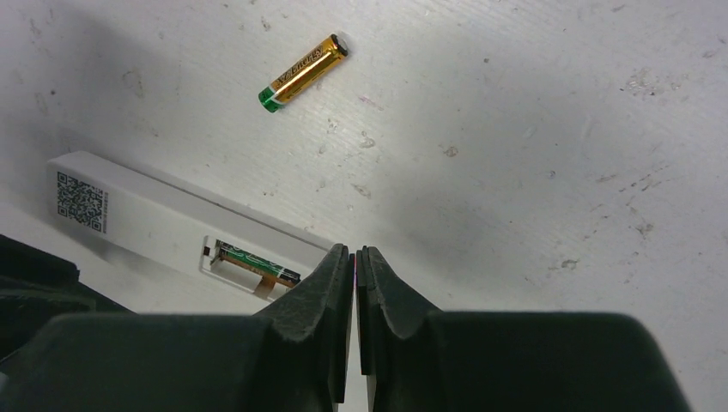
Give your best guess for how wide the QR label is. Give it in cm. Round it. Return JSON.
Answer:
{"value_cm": 3}
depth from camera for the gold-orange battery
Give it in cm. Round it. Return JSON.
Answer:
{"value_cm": 15}
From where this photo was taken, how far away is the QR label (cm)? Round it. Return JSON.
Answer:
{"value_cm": 19}
